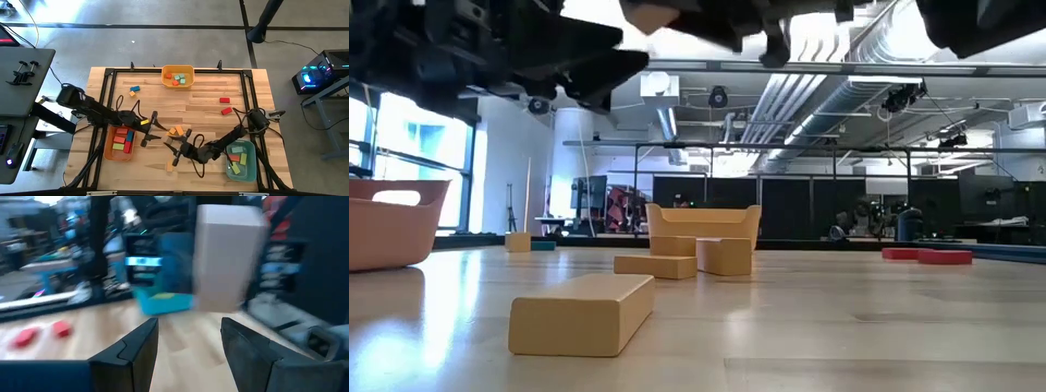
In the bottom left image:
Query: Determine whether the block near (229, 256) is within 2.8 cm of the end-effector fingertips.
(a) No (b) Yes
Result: (a) No
